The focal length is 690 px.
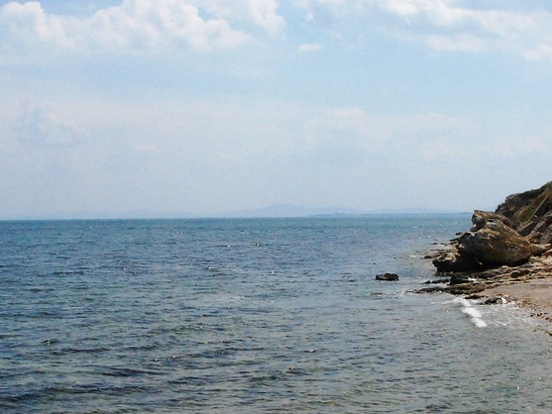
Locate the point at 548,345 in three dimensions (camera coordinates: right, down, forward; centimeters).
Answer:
(939, 480, 2370)

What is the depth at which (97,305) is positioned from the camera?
38335mm

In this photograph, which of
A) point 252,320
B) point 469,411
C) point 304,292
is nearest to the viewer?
point 469,411

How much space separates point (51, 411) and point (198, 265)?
163 feet

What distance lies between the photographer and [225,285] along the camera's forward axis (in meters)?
48.7

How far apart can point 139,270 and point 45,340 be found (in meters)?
34.4

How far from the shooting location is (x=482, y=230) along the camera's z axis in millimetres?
46404

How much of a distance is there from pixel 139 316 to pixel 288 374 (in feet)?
48.1

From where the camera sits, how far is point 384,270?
56970 millimetres

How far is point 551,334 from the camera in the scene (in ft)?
83.0

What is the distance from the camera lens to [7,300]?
40377 mm

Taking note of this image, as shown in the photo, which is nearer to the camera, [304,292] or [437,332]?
[437,332]

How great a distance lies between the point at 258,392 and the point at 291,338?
27.9 ft

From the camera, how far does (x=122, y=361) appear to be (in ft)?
79.0

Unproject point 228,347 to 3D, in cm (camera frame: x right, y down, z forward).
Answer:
(-184, 545, 2647)

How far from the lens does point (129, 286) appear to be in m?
48.3

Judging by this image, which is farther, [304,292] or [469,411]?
[304,292]

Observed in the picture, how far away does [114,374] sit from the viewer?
867 inches

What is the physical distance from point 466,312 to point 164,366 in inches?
604

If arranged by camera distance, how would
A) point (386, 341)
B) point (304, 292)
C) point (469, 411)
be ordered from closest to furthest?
1. point (469, 411)
2. point (386, 341)
3. point (304, 292)

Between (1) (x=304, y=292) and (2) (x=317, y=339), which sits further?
(1) (x=304, y=292)

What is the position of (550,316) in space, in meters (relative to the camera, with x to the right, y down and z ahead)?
(11.43, 4.61, 28.70)

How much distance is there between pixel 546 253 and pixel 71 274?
122 ft
